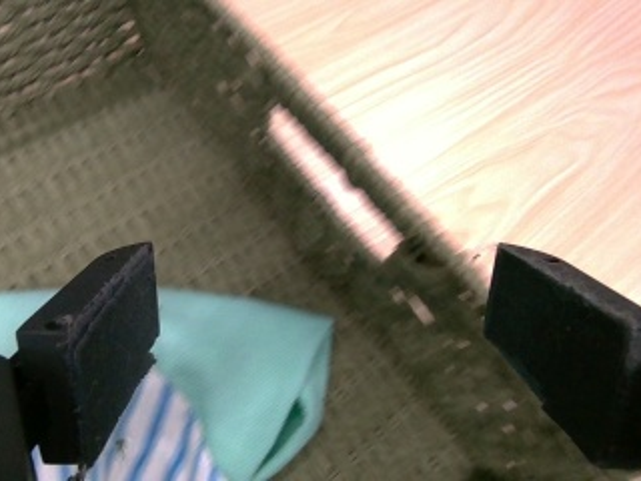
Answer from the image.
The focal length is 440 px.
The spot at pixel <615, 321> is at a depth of 7 cm.
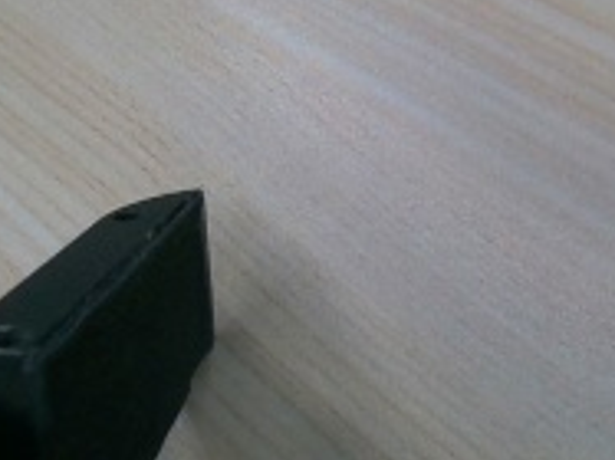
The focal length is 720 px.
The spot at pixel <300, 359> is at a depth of 11 cm.
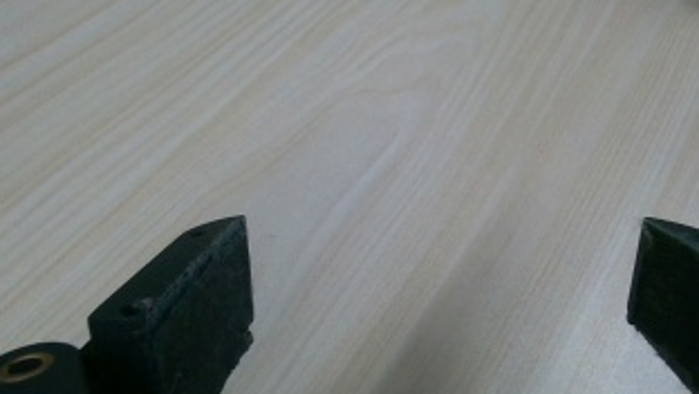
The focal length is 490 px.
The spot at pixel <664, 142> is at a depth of 18 cm.
